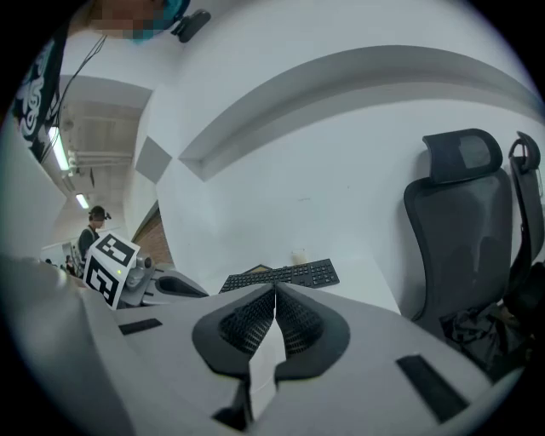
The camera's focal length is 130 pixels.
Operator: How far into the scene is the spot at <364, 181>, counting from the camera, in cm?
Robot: 40.2 centimeters
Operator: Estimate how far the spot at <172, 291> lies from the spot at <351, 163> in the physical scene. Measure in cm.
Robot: 61.8 centimeters
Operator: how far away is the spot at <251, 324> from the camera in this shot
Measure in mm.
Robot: 71 millimeters
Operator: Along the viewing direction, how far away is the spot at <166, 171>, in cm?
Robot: 65.0 centimeters
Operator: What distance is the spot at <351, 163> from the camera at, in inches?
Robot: 16.1 inches
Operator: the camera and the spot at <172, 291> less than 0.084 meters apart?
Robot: no
